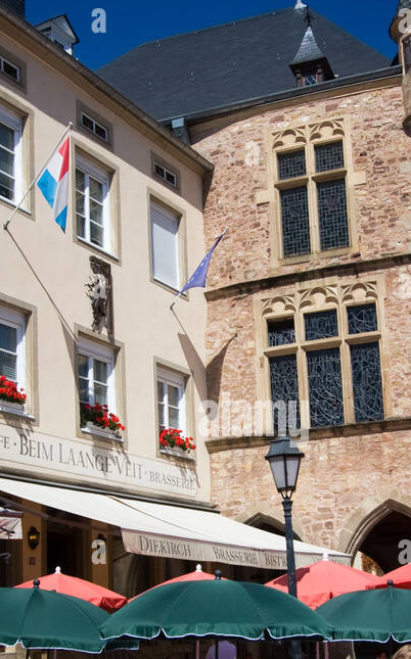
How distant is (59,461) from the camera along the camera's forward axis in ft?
50.6

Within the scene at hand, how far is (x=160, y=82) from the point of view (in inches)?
1007

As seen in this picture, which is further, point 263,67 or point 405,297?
point 263,67

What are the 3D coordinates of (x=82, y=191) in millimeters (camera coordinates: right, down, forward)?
(-2187, -2419, 18031)

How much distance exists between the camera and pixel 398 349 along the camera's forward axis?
63.3 feet

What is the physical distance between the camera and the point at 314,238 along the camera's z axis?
68.6 ft

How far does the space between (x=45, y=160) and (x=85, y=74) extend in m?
2.15

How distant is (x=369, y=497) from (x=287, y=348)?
3.68m

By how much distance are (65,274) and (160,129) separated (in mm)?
5003

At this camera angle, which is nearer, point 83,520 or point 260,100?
point 83,520

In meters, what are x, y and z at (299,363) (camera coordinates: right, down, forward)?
(1.96, 0.71, 20.35)

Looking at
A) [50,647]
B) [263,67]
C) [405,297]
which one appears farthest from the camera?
[263,67]

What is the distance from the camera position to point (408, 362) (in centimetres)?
1913

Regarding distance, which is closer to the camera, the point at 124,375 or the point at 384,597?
the point at 384,597

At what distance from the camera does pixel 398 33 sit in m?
21.5

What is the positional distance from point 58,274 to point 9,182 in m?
1.62

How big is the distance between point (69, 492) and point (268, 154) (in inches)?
397

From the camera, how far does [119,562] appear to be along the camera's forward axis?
16411 mm

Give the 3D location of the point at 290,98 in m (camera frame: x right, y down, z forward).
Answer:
(1.86, -4.91, 21.78)

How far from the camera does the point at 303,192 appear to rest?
2133 cm

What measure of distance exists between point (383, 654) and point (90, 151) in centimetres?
1129

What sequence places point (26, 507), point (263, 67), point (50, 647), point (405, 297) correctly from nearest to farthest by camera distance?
point (50, 647), point (26, 507), point (405, 297), point (263, 67)

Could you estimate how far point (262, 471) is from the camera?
1954cm
